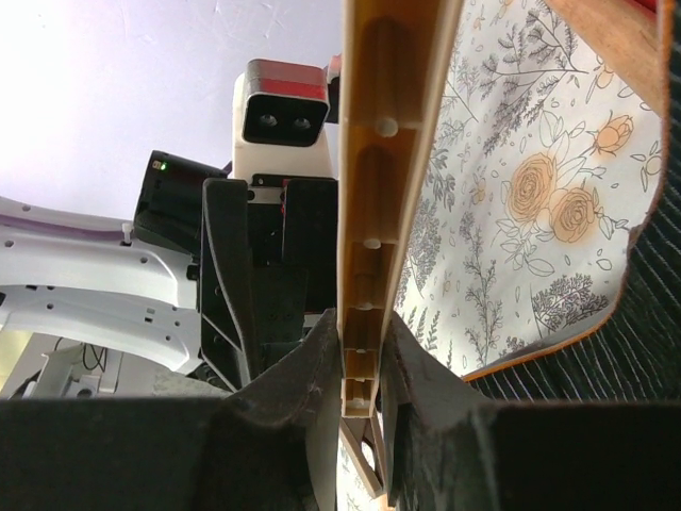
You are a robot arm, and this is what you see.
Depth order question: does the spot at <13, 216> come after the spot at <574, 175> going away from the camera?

Yes

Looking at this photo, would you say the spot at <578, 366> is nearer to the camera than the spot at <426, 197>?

Yes

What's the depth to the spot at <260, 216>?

Approx. 25.7 cm

